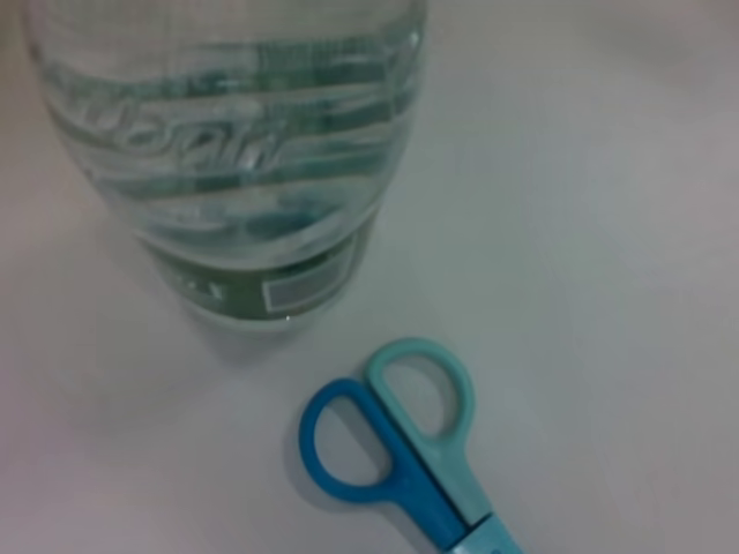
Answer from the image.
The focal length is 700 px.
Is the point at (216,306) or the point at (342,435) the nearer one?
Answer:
the point at (216,306)
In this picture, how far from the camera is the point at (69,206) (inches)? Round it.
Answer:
8 inches
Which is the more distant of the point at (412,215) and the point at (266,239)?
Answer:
the point at (412,215)
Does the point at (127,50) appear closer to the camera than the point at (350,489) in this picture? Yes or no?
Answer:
yes
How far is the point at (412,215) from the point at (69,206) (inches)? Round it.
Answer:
4 inches
